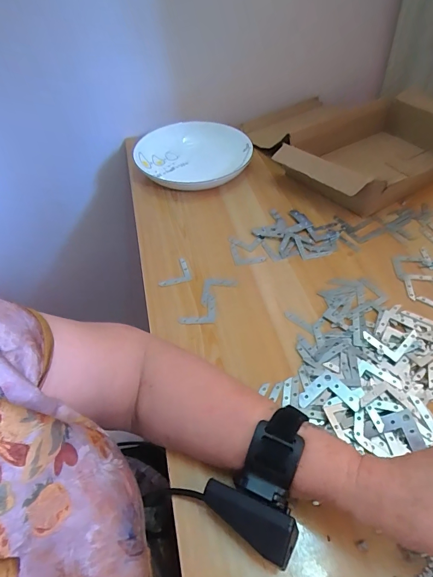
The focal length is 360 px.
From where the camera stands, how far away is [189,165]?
26.96 inches

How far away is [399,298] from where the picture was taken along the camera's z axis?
43.2 centimetres

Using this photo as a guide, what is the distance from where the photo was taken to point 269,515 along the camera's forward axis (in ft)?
0.816

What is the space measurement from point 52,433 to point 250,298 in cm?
28.3

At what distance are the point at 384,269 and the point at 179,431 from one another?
0.338 m

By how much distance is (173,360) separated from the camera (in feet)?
0.998

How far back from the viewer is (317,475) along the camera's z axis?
0.793ft

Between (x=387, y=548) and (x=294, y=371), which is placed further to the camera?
(x=294, y=371)

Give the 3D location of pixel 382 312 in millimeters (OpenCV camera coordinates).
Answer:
(193, 28, 416)

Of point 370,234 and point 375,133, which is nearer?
point 370,234

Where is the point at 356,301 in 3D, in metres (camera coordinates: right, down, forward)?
(0.167, 0.016, 0.430)

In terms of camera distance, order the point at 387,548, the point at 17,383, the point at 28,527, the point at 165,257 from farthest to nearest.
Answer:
the point at 165,257 → the point at 387,548 → the point at 17,383 → the point at 28,527

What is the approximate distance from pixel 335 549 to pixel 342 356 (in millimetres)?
169

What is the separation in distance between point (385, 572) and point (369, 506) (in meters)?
0.084

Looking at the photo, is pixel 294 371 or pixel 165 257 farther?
pixel 165 257

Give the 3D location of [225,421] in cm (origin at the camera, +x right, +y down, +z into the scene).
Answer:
(0.7, 9.9, 26.9)

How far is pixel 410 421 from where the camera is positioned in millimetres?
322

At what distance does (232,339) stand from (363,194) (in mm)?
296

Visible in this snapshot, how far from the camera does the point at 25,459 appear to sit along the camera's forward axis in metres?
0.175

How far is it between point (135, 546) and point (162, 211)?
16.79 inches

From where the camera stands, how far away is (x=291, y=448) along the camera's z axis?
10.00 inches

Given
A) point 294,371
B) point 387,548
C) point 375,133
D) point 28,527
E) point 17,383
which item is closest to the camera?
point 28,527

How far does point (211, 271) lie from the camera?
472 mm
